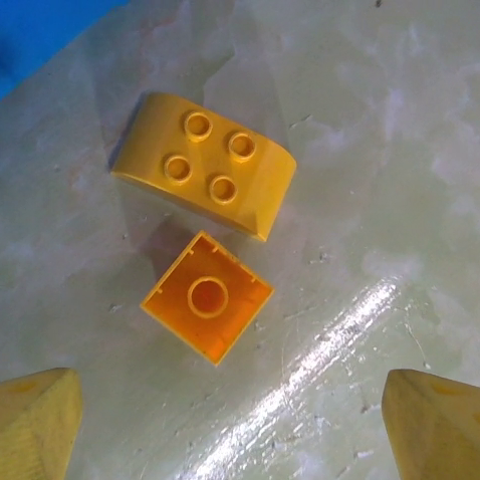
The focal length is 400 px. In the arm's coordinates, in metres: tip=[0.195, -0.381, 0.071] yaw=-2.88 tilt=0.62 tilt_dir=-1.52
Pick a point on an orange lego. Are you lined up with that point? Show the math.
Orange lego: at (208, 296)
Spot straight below the gripper: (217, 343)
Gap right in the image: about -0.002 m
Gap up in the image: about 0.014 m
Image right, in the arm's axes = (cos(yaw), sin(yaw)) = (cos(-2.88), sin(-2.88)) = (-0.966, -0.259)
Image up, in the arm's axes = (-sin(yaw), cos(yaw)) = (0.259, -0.966)
Move = gap right * image right + gap up * image up = -0.002 * (-0.966, -0.259) + 0.014 * (0.259, -0.966) = (0.006, -0.013) m
Target = tip + move = (0.195, -0.381) + (0.006, -0.013) = (0.201, -0.394) m
Length of the move = sqrt(0.006^2 + (-0.013)^2) = 0.014 m
Lined up (within 0.02 m)? 0.014 < 0.02, so yes
